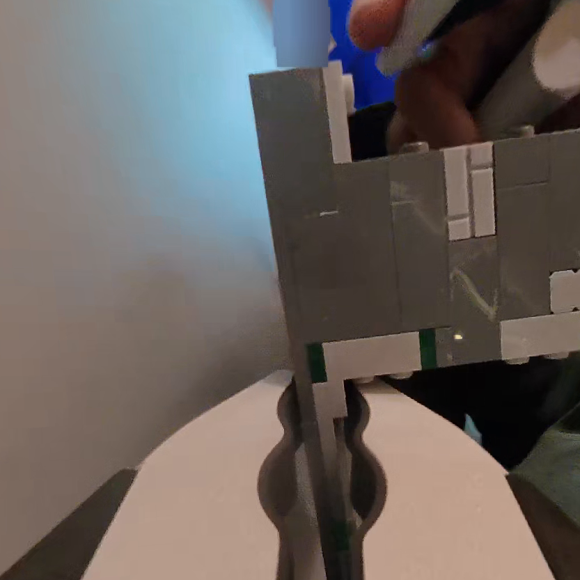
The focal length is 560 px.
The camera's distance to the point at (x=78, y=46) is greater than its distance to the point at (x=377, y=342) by 16.8 centimetres.
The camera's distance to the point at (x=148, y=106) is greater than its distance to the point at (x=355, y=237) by 19.0 centimetres.
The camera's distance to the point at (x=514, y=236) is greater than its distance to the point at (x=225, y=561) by 3.2 centimetres.
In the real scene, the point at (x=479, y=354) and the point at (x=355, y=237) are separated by 3.2 centimetres, point to point.
